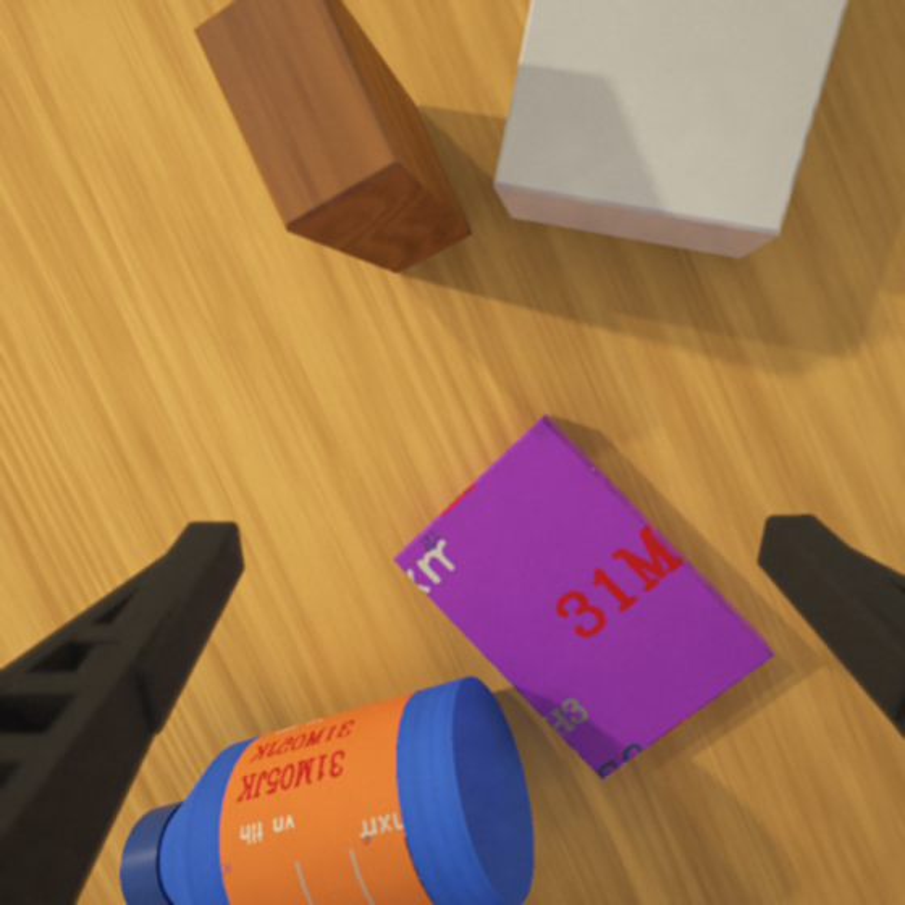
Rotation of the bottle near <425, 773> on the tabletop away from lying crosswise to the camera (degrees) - 23 degrees
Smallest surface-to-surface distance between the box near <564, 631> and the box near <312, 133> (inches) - 2.0 in
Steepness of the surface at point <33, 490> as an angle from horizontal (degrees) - 0 degrees
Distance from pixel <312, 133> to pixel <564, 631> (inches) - 5.2 in
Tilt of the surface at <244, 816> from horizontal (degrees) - 44 degrees
